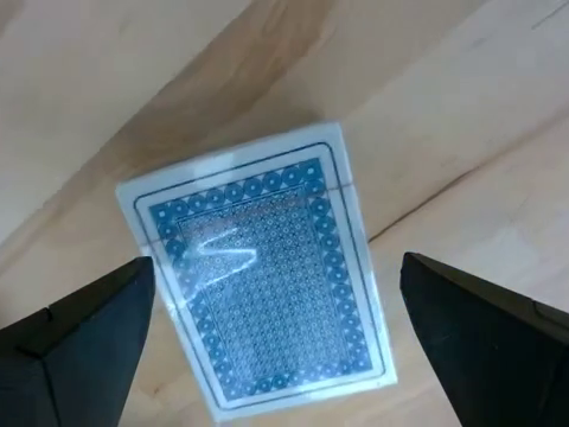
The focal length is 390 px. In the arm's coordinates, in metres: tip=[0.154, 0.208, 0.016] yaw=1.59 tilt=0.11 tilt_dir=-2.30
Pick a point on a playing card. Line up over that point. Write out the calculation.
Playing card: at (257, 281)
Going straight down, the gripper lands at: (287, 261)
Offset right in the picture ≈ -0.009 m
Offset up in the picture ≈ -0.008 m
Picture right, in the arm's axes = (cos(yaw), sin(yaw)) = (cos(1.59), sin(1.59)) = (-0.019, 1.000)
Picture up, in the arm's axes = (-sin(yaw), cos(yaw)) = (-1.000, -0.019)
Move = offset right × picture right + offset up × picture up = -0.009 × (-0.019, 1.000) + (-0.008) × (-1.000, -0.019) = (0.008, -0.009) m
New position = tip + move = (0.154, 0.208) + (0.008, -0.009) = (0.162, 0.199) m
Distance to move = √(0.008² + (-0.009)²) = 0.012 m
Lined up already (within 0.02 m)? 0.012 < 0.02, so yes
